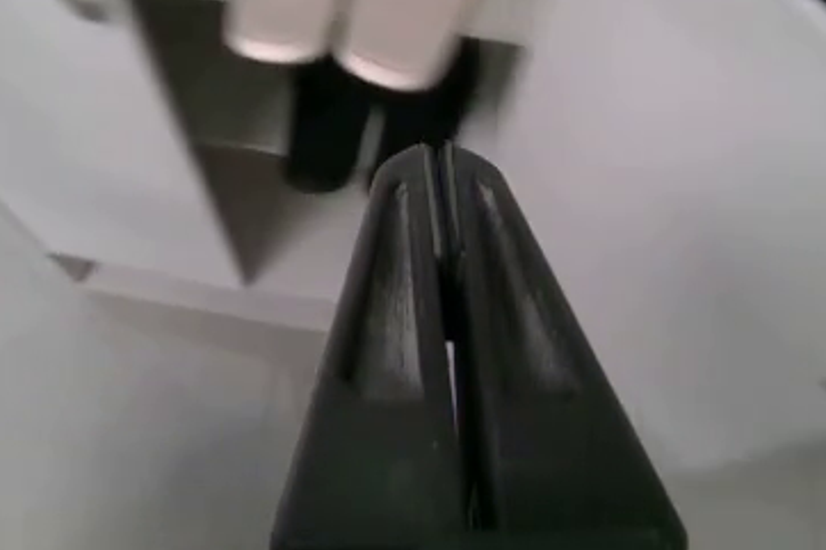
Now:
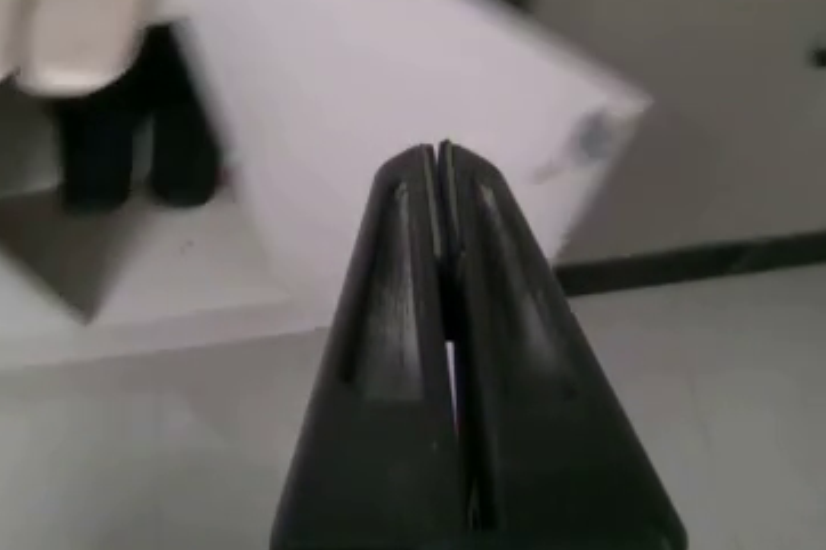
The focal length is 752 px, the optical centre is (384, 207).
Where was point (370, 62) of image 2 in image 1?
[752, 152]
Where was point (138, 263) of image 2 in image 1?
[304, 240]
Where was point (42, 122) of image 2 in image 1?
[283, 87]
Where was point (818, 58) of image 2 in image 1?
out of view
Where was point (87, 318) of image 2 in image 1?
[248, 279]
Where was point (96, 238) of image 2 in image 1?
[271, 205]
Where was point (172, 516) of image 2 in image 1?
[263, 489]
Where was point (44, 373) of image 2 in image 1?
[179, 315]
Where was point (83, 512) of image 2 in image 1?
[182, 458]
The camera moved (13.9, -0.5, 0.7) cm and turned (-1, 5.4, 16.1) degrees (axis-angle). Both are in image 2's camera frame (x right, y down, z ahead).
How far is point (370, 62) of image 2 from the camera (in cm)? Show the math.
Match in image 1: (752, 152)
Lens distortion: small
Without the rotation = (752, 152) rotated by (1, -5.4, -16.1) degrees = (640, 55)
Parallax in x = 640 − 370 = 270 px
Pixels from centre = 640 − 384 = 256 px
Depth = (focal length × move right − pixels from centre × move ahead) / parallax = (752 × 13.9 − 256 × 0.7) / 270 = (10452.8 − 179.2) / 270 = 10273.6 / 270 = 38.1 cm
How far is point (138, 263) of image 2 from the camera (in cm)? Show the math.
Match in image 1: (304, 240)
Lens distortion: small
Without the rotation = (304, 240) rotated by (1, -5.4, -16.1) degrees = (243, 259)
Parallax in x = 243 − 138 = 105 px
Pixels from centre = 243 − 384 = -141 px
Depth = (focal length × move right − pixels from centre × move ahead) / parallax = (752 × 13.9 − (-141) × 0.7) / 105 = (10452.8 − (-98.7)) / 105 = 10551.5 / 105 = 100.5 cm
